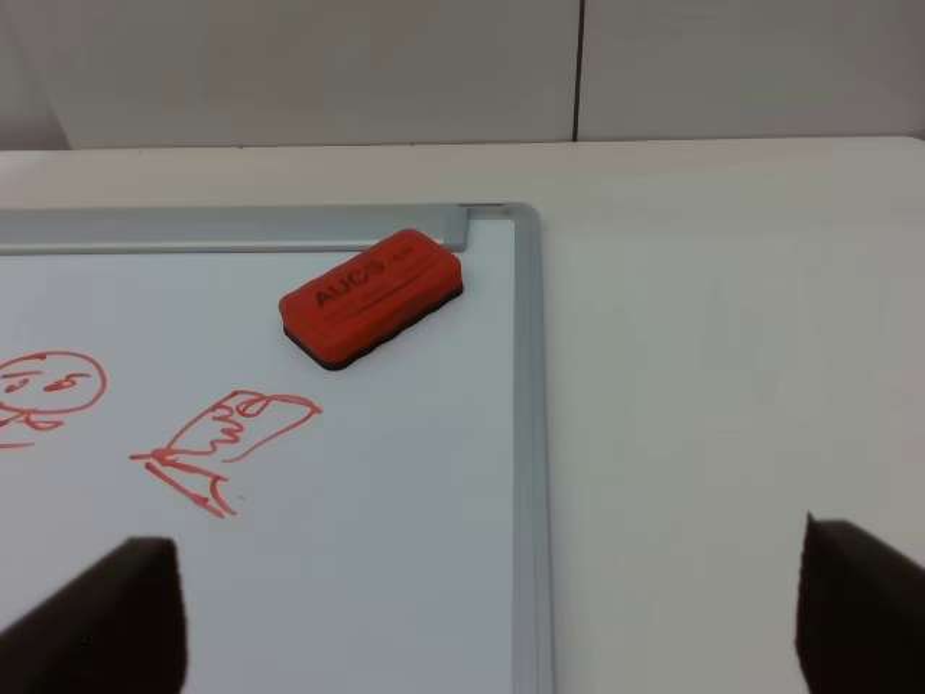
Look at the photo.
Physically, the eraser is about 11.3 centimeters in length.
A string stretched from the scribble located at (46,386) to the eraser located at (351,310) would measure 18.6 centimeters.
